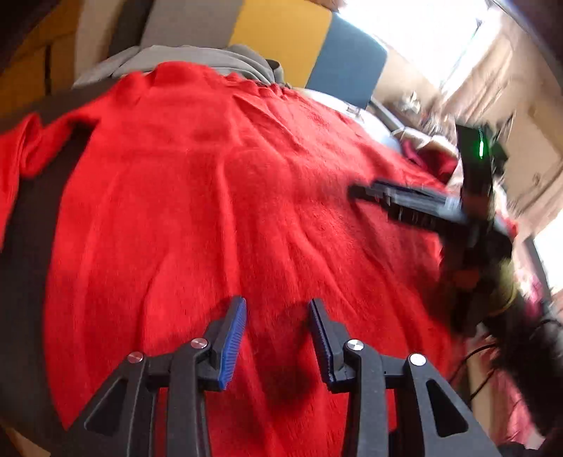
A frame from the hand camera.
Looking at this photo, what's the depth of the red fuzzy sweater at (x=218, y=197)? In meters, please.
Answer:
Roughly 0.138 meters.
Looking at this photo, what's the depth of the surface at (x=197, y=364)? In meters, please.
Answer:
Roughly 0.065 meters.
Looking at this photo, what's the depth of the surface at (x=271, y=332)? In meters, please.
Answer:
Roughly 0.106 meters.
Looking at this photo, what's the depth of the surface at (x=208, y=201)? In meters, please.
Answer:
Roughly 0.136 meters.
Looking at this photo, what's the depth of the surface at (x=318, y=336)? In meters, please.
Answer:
Roughly 0.085 meters.
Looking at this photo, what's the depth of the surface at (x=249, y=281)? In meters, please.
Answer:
Roughly 0.119 meters.
